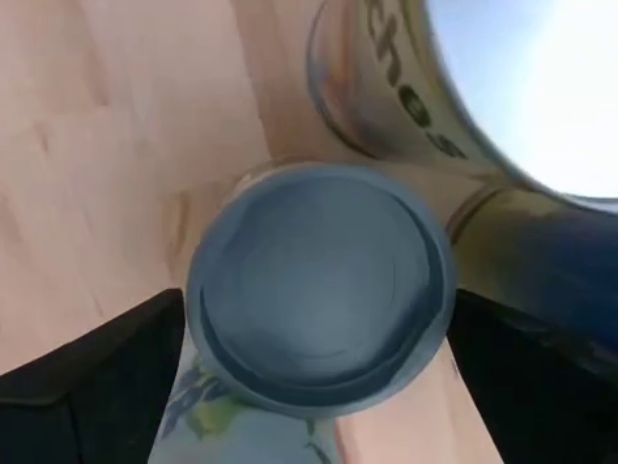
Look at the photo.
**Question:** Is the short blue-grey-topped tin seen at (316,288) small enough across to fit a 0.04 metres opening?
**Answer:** No.

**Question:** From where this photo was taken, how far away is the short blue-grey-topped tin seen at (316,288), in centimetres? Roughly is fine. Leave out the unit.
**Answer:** 10

